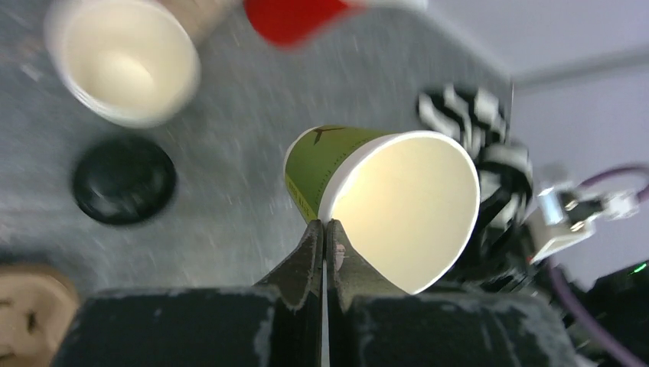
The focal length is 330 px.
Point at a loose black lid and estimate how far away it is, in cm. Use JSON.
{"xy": [122, 180], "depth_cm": 34.0}
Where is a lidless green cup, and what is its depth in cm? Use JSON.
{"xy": [321, 157], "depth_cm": 16.9}
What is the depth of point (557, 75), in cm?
81.7
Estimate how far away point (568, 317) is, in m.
0.284
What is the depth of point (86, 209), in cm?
32.0
